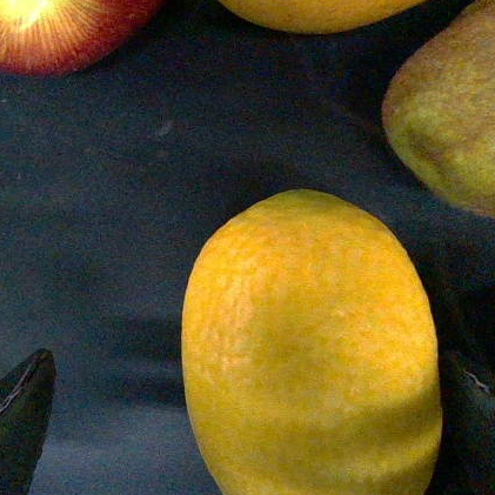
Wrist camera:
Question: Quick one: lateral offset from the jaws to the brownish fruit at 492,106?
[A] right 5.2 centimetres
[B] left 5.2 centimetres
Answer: A

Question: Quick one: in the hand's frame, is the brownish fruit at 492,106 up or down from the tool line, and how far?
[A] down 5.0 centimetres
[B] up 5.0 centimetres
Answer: B

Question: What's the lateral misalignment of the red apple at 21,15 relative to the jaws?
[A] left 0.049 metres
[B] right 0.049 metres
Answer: A

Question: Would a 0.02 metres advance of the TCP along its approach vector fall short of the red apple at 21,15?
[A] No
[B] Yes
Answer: B

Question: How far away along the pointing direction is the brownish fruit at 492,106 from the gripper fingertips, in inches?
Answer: 1.0 inches.

